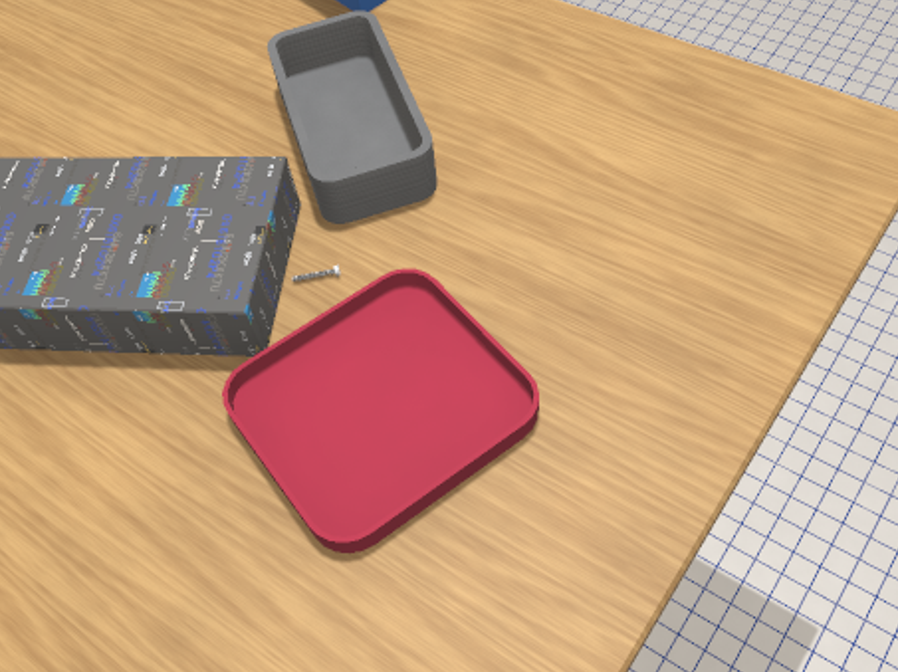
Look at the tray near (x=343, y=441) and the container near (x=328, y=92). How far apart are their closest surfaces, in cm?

5.2

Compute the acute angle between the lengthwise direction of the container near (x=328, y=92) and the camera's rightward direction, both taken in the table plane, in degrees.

72

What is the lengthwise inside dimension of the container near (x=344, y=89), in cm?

12.2

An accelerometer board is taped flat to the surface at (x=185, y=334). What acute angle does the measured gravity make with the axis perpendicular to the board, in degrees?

90

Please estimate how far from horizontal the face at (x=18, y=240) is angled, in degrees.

0

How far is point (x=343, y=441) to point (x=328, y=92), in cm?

24.0

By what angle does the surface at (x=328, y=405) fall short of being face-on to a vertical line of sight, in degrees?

0

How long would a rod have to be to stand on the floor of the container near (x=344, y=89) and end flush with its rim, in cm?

2.7

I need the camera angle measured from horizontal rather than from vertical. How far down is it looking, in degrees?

55

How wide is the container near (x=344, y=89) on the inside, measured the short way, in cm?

5.7

